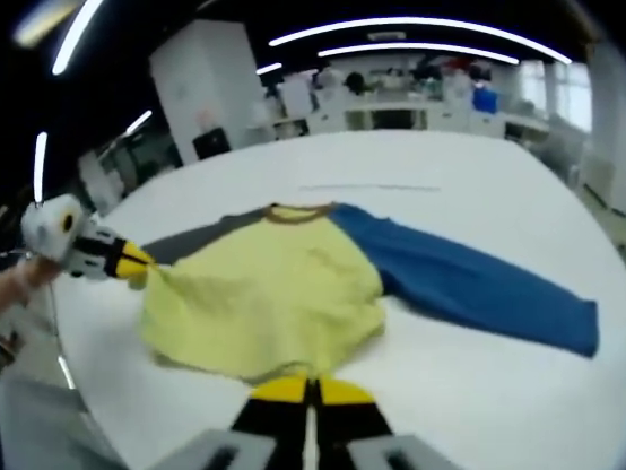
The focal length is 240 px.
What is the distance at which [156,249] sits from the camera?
0.466 meters

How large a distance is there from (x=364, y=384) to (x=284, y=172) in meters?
0.599

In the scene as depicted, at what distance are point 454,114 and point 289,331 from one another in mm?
2369

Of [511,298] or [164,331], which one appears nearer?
[511,298]

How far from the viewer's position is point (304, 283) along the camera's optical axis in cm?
27.0

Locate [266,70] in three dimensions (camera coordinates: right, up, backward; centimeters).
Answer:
(-104.4, 390.3, -450.9)

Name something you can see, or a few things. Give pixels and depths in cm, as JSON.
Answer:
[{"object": "blue sleeve", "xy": [467, 284], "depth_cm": 22.1}, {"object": "white tabletop", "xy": [478, 199], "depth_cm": 36.3}, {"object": "grey sleeve", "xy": [190, 241], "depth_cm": 44.6}, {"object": "collar", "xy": [297, 211], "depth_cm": 42.6}, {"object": "garment", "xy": [275, 289], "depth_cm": 25.6}]

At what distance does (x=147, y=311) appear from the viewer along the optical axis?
0.220 m

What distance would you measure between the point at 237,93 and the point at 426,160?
2.850 m

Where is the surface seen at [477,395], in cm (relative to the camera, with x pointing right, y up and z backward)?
(13.8, -12.5, -12.5)

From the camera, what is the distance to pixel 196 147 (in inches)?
96.32

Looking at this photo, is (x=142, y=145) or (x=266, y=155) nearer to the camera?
(x=266, y=155)

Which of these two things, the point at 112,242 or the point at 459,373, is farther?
the point at 112,242

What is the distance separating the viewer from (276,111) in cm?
247.2

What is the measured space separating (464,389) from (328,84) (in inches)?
181.00

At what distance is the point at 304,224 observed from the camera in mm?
390

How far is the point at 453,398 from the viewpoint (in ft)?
0.432

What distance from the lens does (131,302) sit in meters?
0.323
